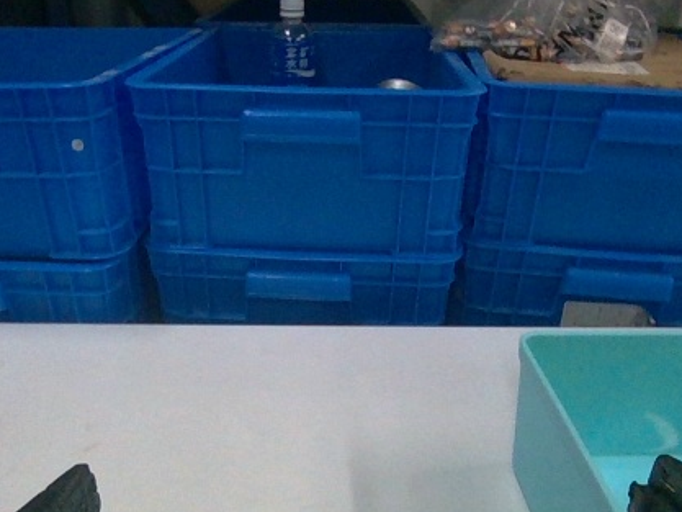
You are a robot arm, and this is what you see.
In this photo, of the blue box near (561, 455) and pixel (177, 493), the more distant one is pixel (177, 493).
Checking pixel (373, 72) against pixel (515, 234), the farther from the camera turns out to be pixel (373, 72).
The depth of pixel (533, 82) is six hundred fifty-seven millimetres.
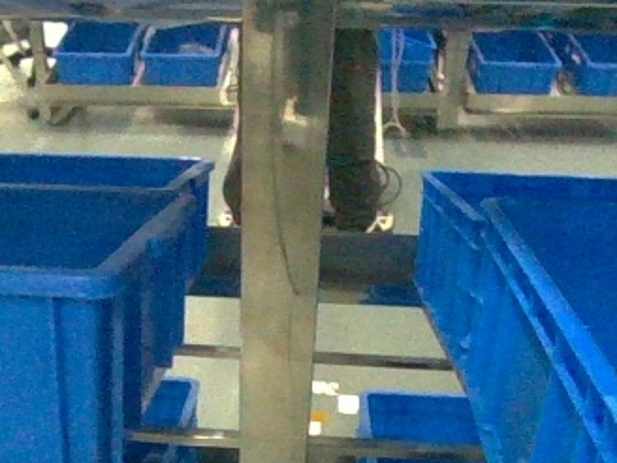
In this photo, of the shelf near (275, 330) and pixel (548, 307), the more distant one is pixel (548, 307).
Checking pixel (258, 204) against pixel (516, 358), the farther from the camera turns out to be pixel (516, 358).
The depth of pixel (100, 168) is one thousand seventy-one millimetres.
